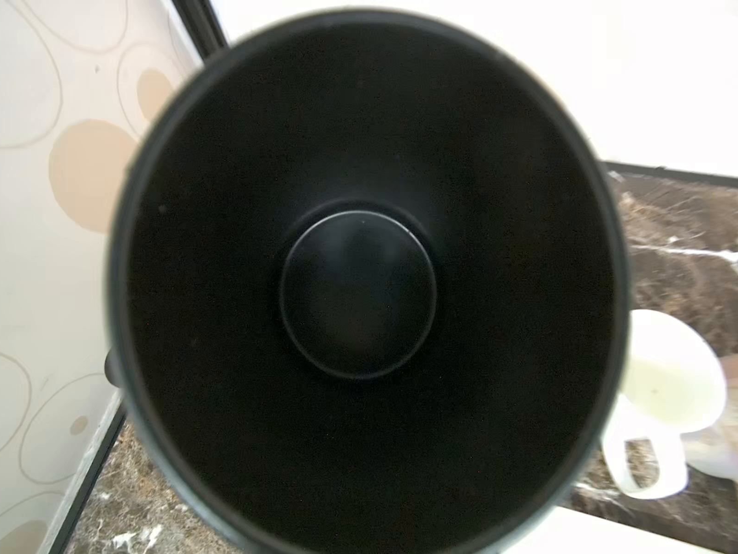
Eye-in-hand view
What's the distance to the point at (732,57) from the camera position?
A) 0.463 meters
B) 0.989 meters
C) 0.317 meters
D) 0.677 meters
C)
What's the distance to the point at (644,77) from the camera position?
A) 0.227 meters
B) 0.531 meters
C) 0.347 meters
C)
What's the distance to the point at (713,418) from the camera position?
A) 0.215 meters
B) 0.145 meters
A)
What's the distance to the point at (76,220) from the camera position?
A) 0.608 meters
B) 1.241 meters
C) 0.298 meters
C)
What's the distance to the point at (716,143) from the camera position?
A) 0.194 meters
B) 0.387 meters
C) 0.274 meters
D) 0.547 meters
B)
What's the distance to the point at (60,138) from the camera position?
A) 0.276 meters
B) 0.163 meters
A)
